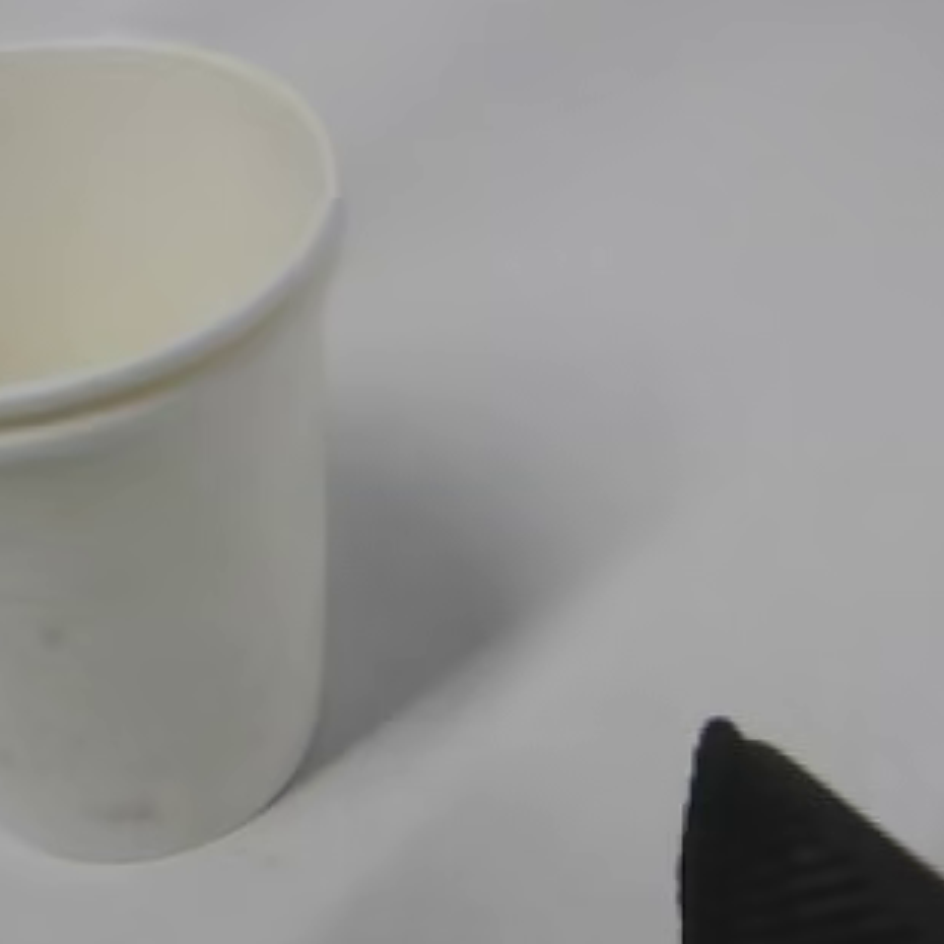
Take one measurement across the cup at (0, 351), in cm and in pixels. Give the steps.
Real size ≈ 9.9 cm
Opposite edges: (0, 50), (0, 820)
Size in pixels = 820 − 50 = 770 px
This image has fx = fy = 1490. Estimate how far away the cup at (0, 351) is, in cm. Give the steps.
Distance from the camera = focal length × real size ÷ size in pixels = 1490 × 9.9 ÷ 770 = 19.2 cm
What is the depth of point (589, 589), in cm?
23.1
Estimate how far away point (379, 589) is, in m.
0.237
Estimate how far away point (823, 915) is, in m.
0.093
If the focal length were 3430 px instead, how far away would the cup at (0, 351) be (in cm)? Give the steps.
Distance from the camera = focal length × real size ÷ size in pixels = 3430 × 9.9 ÷ 770 = 44.1 cm
